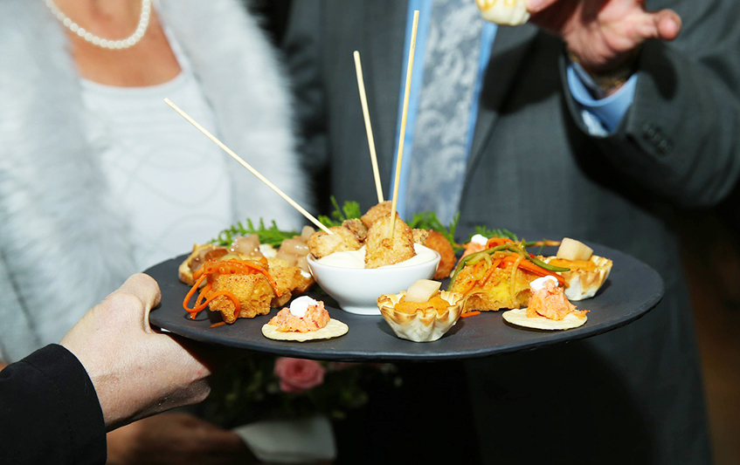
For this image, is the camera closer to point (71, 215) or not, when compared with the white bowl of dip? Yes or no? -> no
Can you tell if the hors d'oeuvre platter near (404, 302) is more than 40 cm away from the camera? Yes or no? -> yes
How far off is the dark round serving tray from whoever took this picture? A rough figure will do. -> roughly 59 cm
